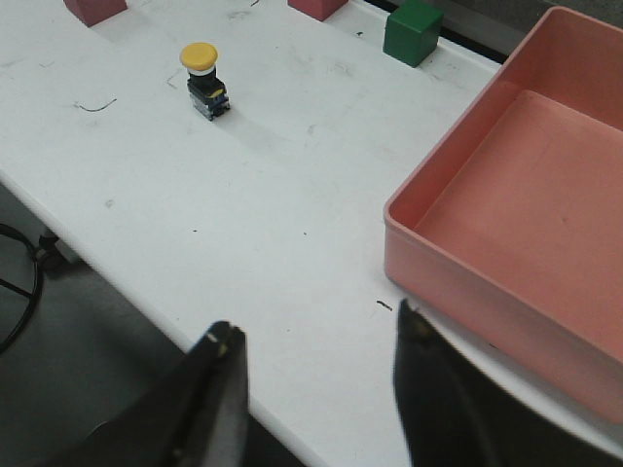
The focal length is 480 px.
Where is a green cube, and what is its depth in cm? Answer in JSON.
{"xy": [414, 26], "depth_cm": 54.2}
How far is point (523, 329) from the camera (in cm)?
34.1
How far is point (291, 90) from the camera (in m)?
0.56
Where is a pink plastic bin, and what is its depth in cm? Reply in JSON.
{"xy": [504, 224], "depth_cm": 45.8}
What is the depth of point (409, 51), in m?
0.56
